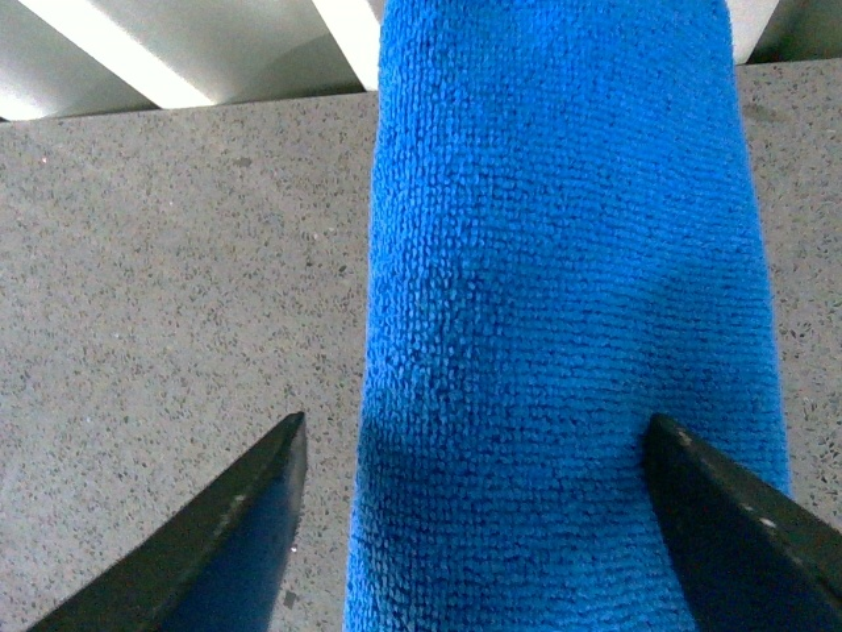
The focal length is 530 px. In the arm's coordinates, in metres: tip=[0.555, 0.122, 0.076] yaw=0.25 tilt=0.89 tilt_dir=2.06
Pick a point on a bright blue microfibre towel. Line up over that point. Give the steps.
Bright blue microfibre towel: at (566, 317)
Going straight down, the gripper lands at: (466, 434)
Error right in the image ≈ 0.020 m
Error up in the image ≈ 0.020 m
Image right, in the arm's axes = (cos(yaw), sin(yaw)) = (cos(0.25), sin(0.25)) = (0.969, 0.247)
Image up, in the arm's axes = (-sin(yaw), cos(yaw)) = (-0.247, 0.969)
Move = error right × image right + error up × image up = 0.020 × (0.969, 0.247) + 0.020 × (-0.247, 0.969) = (0.014, 0.024) m
New position = tip + move = (0.555, 0.122) + (0.014, 0.024) = (0.569, 0.146) m
Distance to move = √(0.014² + 0.024²) = 0.028 m
Lined up before moving (within 0.02 m)? 0.028 ≥ 0.02, so no
